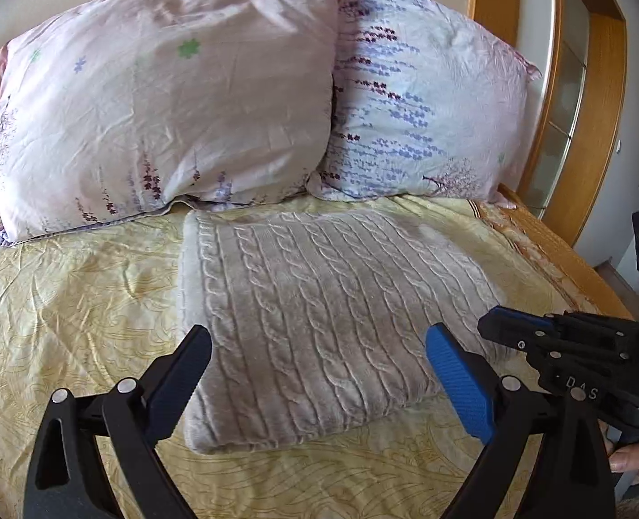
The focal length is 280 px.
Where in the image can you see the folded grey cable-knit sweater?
[321,315]

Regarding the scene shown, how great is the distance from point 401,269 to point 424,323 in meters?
0.049

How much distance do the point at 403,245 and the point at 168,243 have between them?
9.57 inches

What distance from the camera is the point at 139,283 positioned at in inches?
8.51

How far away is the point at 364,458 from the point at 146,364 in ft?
0.520

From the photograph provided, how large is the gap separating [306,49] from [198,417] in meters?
0.361

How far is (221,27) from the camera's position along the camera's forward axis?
7.76 inches

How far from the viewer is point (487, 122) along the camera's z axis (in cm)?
35.0

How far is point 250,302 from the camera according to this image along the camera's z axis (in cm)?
15.4

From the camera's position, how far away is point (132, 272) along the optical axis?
0.226 metres

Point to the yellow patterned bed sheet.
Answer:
[66,301]

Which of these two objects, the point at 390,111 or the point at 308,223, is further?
the point at 390,111

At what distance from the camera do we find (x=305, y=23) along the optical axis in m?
0.240

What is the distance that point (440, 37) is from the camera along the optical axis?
0.940 ft

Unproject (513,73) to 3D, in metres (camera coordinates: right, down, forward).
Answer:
(0.363, -0.346, 0.326)

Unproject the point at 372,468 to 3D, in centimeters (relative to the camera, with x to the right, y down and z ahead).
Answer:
(3.1, 12.3, 12.4)

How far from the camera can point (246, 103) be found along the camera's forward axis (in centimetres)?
25.8

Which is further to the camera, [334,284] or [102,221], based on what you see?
[102,221]

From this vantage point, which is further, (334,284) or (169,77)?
(169,77)
